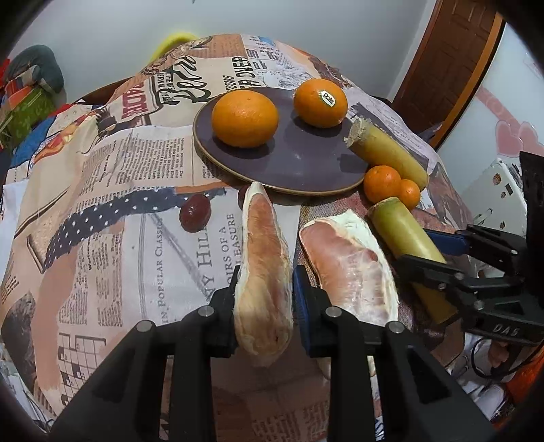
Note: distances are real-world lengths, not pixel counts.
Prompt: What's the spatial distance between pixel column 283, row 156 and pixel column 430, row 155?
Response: 32.1 centimeters

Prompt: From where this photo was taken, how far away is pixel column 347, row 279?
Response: 11.8 centimeters

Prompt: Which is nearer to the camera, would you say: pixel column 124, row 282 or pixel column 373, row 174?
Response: pixel column 124, row 282

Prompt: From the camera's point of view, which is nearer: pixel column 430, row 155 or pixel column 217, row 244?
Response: pixel column 217, row 244

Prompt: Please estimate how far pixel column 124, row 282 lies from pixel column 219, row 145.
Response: 13.9 centimeters

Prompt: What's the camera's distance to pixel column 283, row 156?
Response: 20.1 centimeters

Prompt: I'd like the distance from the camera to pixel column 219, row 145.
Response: 18.0 centimeters

